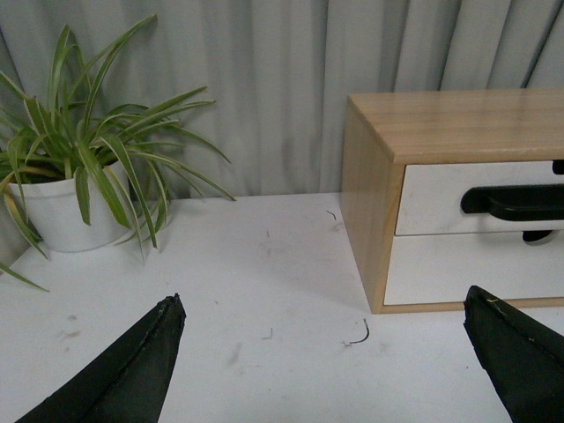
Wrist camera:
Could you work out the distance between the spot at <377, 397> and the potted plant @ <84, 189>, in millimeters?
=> 397 mm.
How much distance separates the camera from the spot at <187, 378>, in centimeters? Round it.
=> 36 cm.
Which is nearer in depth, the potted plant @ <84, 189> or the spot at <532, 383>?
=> The spot at <532, 383>.
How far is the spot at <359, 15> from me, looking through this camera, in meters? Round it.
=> 0.52 m.
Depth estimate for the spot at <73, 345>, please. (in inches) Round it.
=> 16 in.
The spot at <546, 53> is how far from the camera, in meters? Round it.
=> 0.55 m.
